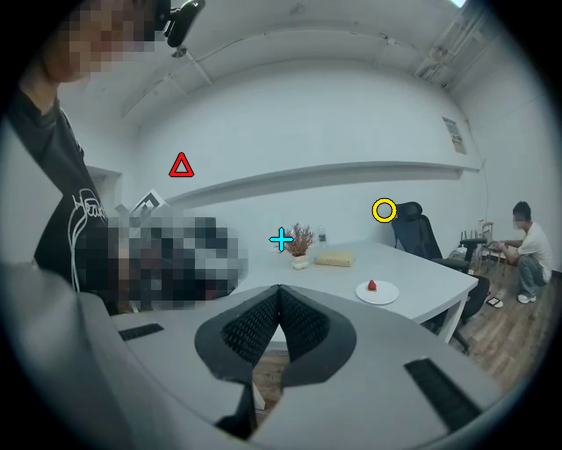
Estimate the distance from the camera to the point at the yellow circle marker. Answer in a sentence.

The distance from the camera to the point at the yellow circle marker comes out to 1.114 m.

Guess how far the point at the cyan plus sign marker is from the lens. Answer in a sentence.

The point at the cyan plus sign marker lies at roughly 1.249 m from the camera.

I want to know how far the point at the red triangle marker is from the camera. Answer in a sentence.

The z-distance from the camera to the point at the red triangle marker is 1.216 m.

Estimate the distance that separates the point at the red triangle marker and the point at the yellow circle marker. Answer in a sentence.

Taking depth into account, the point at the red triangle marker and the point at the yellow circle marker are 2.199 m apart.

